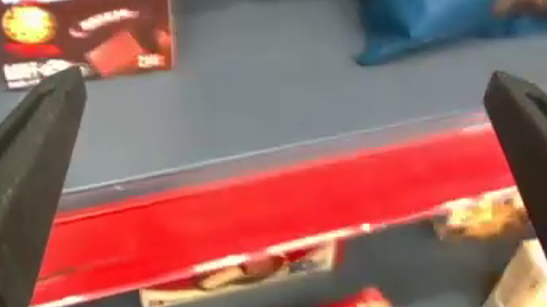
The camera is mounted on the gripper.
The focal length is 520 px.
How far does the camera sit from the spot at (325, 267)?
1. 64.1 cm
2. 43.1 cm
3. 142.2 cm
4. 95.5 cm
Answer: 1. 64.1 cm
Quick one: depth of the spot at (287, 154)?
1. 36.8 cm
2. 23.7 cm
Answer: 2. 23.7 cm
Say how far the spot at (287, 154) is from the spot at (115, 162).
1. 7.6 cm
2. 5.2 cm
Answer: 1. 7.6 cm
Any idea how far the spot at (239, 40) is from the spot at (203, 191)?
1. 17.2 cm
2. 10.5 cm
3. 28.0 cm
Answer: 2. 10.5 cm
